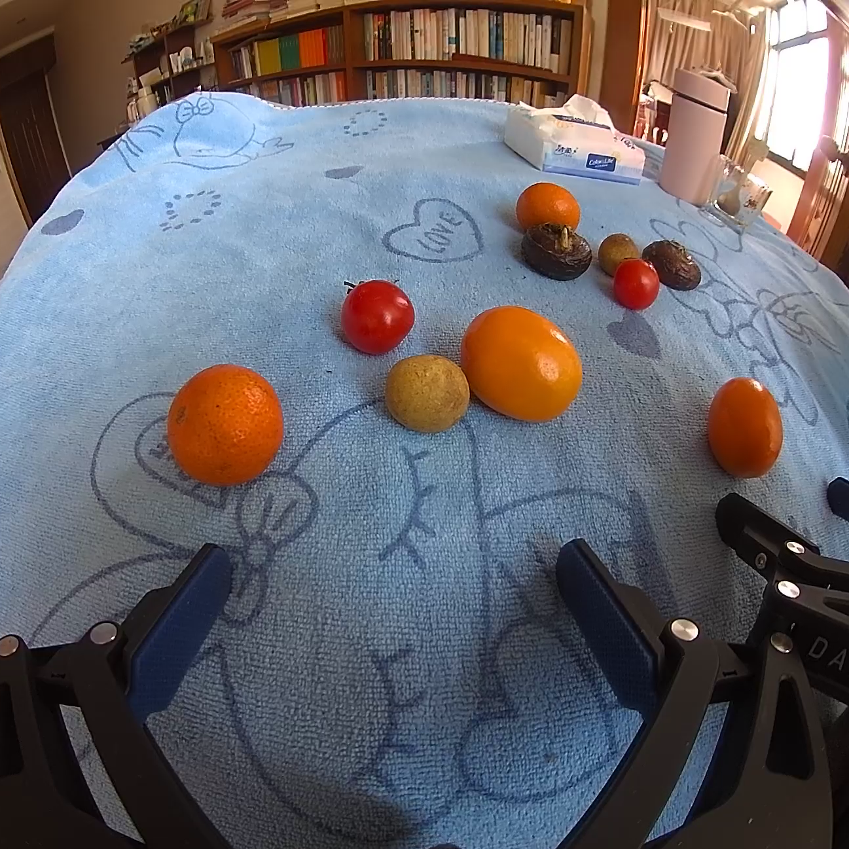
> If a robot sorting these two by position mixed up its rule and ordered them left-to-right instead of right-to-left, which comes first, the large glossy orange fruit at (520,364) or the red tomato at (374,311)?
The red tomato.
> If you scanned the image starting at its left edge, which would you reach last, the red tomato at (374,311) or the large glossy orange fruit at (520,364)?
The large glossy orange fruit.
